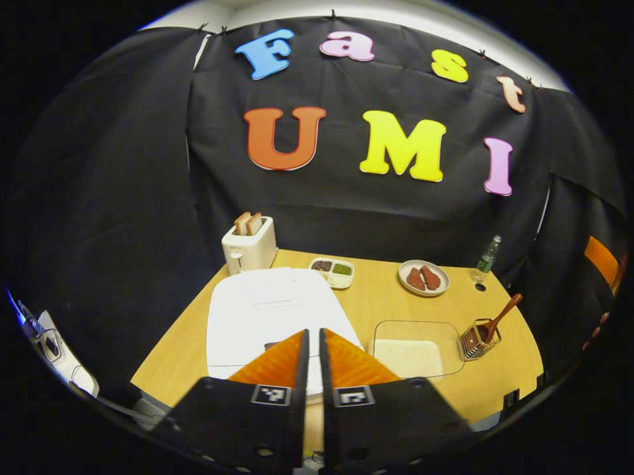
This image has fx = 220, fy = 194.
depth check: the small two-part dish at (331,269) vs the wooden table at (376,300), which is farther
the small two-part dish
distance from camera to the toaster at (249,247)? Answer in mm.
about 551 millimeters
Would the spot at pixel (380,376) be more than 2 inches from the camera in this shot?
yes
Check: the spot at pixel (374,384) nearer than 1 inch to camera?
no
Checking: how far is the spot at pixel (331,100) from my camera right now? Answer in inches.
about 23.7 inches
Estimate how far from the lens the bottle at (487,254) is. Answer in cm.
about 55.6 centimeters
